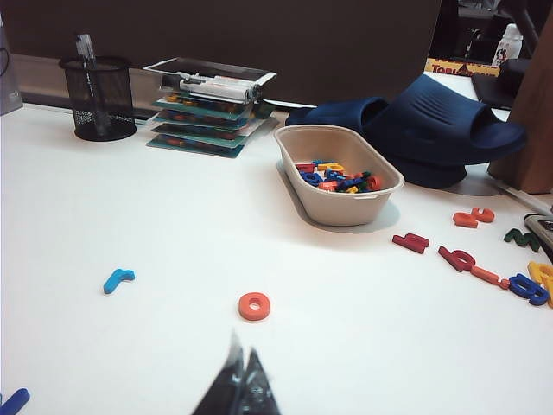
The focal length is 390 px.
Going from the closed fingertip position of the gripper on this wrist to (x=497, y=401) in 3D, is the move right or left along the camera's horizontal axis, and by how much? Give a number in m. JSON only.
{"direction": "right", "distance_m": 0.148}

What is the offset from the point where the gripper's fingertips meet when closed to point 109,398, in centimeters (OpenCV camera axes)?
(-9.4, 7.8, 14.1)

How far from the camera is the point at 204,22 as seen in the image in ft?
2.186

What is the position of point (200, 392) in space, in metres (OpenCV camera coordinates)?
(-0.050, 0.115, 0.245)

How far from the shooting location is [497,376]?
0.270 m

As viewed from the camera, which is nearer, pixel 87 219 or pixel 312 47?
pixel 87 219

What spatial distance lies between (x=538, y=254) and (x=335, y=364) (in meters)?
0.264

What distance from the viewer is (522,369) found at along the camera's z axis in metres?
0.277

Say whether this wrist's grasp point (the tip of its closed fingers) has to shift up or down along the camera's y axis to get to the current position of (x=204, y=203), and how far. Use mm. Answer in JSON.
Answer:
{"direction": "up", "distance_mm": 40}

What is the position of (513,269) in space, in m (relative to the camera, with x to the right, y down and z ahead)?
(0.220, 0.060, 0.375)

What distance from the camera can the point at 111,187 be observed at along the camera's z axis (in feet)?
1.479

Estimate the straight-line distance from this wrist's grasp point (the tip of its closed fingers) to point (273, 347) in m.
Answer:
0.192

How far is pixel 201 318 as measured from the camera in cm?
29.5

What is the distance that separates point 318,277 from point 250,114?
36.1 cm

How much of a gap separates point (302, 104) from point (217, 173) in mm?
284

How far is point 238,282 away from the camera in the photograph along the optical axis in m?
0.332

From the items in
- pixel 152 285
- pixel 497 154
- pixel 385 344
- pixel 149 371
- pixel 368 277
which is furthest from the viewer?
pixel 497 154

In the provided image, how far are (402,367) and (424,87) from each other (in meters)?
0.355

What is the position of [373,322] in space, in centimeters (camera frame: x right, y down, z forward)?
(7.1, 9.0, 30.4)

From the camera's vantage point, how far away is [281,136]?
508 mm

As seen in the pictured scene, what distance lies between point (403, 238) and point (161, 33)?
554 millimetres

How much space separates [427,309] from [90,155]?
44.5cm

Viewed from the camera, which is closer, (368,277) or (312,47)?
(368,277)

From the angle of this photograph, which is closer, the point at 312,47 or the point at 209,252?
the point at 209,252

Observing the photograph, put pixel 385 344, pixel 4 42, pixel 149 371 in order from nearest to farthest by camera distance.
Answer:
pixel 149 371 < pixel 385 344 < pixel 4 42

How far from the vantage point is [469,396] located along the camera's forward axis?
0.256 m

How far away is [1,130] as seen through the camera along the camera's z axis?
56.6 cm
